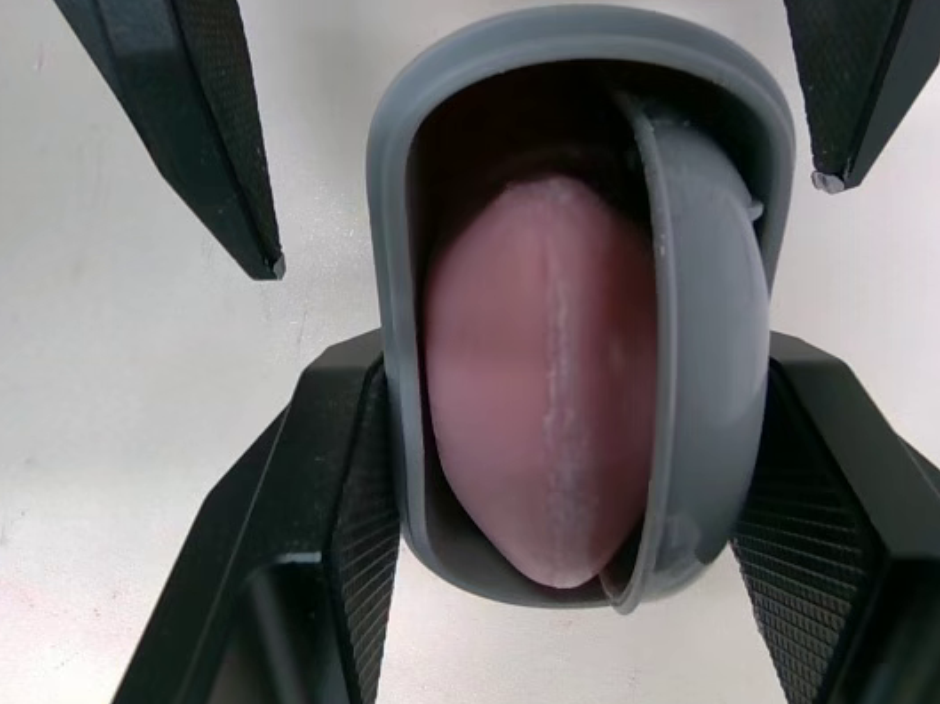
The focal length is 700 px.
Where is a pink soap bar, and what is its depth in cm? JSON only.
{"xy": [542, 292], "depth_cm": 5.9}
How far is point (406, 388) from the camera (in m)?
0.070
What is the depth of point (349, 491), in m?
0.060
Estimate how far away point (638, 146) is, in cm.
6.8
